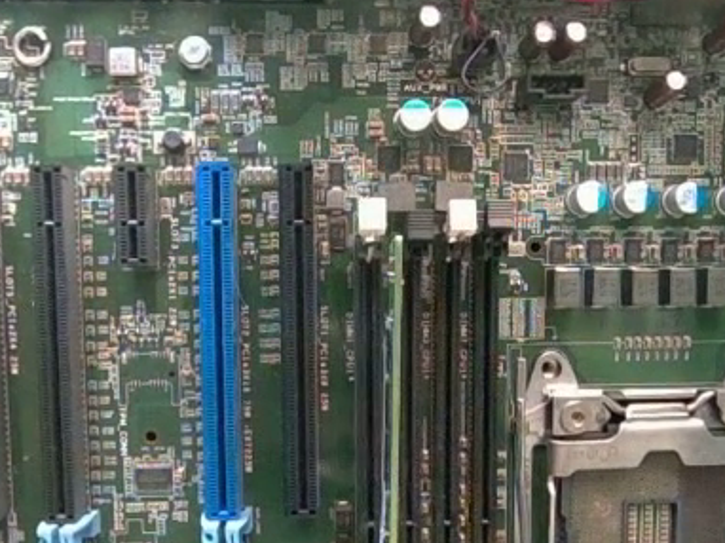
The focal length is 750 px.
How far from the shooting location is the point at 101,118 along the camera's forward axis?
0.646ft

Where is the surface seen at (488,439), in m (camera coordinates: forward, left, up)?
(0.199, -0.034, -0.045)

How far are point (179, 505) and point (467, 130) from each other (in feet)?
0.41

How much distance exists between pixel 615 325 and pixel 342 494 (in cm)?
8.8

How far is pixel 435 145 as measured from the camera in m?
0.20

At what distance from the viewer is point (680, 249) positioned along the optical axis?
20.6 cm

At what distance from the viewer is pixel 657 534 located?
0.20 meters

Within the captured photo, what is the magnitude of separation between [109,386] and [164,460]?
0.080ft

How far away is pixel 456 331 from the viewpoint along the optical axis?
199 mm

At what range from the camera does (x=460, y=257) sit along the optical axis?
19.5 cm

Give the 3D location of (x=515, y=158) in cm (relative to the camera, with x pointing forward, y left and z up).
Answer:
(20.3, -4.1, 3.0)

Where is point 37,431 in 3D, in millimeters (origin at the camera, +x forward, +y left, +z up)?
(193, 86, -42)

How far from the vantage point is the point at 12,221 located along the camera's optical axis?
19.4 centimetres

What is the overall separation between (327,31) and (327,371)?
0.09 m

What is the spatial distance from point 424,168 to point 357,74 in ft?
0.10

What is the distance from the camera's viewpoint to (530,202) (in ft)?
0.67

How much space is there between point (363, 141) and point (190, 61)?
49mm

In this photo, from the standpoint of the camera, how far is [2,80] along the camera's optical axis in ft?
0.64
